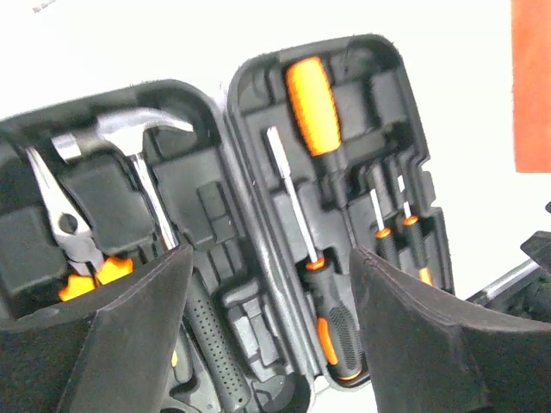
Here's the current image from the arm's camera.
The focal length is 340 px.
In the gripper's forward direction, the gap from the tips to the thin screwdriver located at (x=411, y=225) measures 81 millimetres.
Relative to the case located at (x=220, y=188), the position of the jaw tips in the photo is lower.
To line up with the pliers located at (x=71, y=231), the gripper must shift left.
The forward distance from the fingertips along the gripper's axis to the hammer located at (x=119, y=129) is 71 millimetres.
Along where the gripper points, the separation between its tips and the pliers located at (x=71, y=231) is 26 millimetres.
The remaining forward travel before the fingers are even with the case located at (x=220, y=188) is 62 millimetres.
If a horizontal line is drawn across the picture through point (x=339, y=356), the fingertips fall above it.
